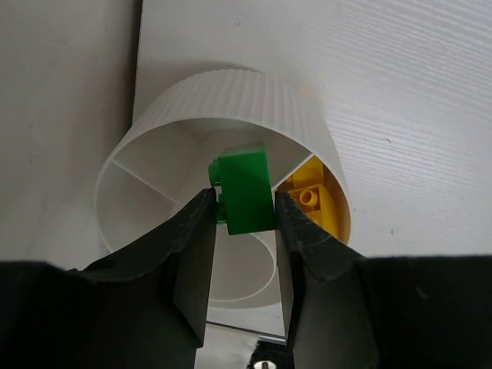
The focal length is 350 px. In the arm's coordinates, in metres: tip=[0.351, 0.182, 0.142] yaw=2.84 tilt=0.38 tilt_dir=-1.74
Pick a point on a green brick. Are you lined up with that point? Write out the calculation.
Green brick: pixel (245, 185)
Where the gripper would land: (244, 196)
Offset right in the image ≈ 0.001 m
Offset up in the image ≈ 0.010 m
Image right, in the arm's axes = (cos(yaw), sin(yaw)) = (cos(2.84), sin(2.84)) = (-0.955, 0.297)
Image up, in the arm's axes = (-sin(yaw), cos(yaw)) = (-0.297, -0.955)
Move = offset right · image right + offset up · image up = 0.001 · (-0.955, 0.297) + 0.010 · (-0.297, -0.955) = (-0.004, -0.009) m
Goal = tip + move = (0.351, 0.182) + (-0.004, -0.009) = (0.347, 0.173) m
Distance to move = √((-0.004)² + (-0.009)²) = 0.010 m
Lined up (within 0.02 m)? 0.010 < 0.02, so yes
